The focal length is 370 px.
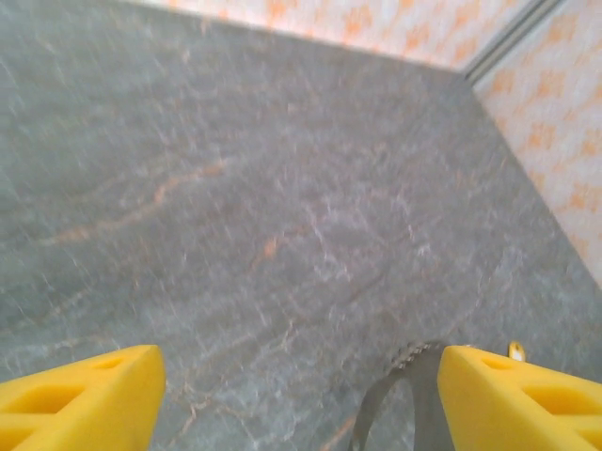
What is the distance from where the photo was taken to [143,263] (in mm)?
302

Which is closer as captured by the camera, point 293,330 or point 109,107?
point 293,330

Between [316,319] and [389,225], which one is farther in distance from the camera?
[389,225]

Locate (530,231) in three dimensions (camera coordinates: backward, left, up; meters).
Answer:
(-0.588, -0.375, -0.008)

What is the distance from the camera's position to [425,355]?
1.245ft

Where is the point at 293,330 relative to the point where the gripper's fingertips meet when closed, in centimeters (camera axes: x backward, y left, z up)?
(-23.7, 0.3, -5.8)

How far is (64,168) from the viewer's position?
31.0cm

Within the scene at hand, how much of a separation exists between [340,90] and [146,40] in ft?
0.879

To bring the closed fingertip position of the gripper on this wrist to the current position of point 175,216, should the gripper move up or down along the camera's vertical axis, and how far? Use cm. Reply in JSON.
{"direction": "up", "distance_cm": 4.4}

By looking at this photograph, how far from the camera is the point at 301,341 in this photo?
1.079ft

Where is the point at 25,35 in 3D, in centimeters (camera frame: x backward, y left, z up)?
(-35.7, 26.3, 18.6)

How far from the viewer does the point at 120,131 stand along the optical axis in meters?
0.351

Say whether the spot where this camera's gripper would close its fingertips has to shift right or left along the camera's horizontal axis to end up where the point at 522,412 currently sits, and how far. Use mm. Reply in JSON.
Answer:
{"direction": "right", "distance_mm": 37}

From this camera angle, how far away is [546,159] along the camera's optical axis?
709 millimetres

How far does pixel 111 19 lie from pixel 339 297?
1.310 ft

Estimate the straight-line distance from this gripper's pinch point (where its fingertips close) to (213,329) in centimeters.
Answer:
22.4

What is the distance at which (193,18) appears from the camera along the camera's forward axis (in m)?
0.478

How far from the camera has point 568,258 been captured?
23.56 inches

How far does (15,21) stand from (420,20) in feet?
1.922

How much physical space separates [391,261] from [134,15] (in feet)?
1.370

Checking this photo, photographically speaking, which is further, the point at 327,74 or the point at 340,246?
the point at 327,74

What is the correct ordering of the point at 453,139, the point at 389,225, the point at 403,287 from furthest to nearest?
the point at 453,139
the point at 389,225
the point at 403,287

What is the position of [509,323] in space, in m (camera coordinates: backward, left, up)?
(-0.460, -0.267, -0.122)

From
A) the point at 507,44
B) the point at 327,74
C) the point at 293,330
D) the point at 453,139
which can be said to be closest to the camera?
the point at 293,330

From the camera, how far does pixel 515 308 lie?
0.480 m

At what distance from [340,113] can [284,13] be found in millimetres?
176

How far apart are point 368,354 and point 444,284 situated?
152 millimetres
